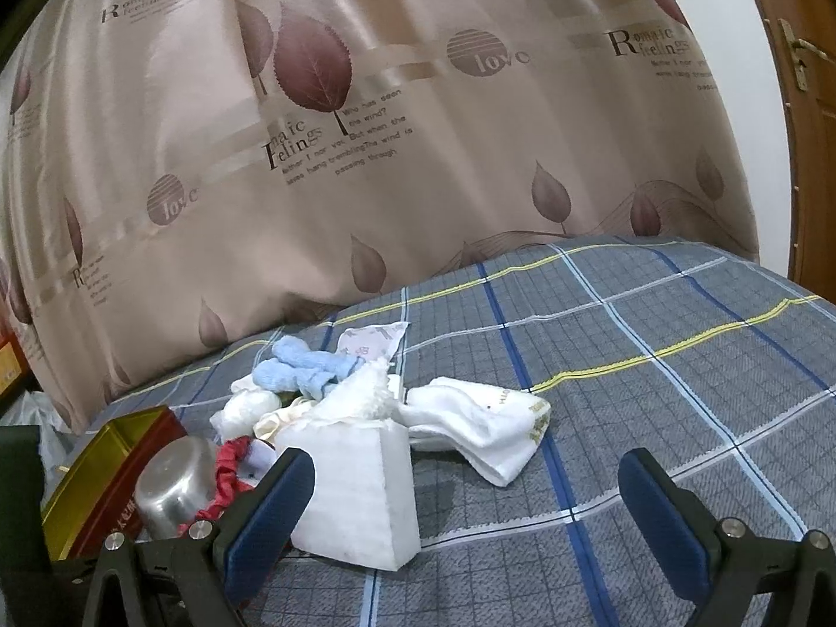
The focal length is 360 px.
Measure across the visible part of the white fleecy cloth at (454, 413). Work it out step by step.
Actual size ~ 8.3 cm
Opposite edges: (408, 393), (536, 449)
Size in pixels = sqrt((536 - 408)**2 + (449 - 393)**2) = 140 px
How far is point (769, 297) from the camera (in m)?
0.26
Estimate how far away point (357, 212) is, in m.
0.42
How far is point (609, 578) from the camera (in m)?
0.12
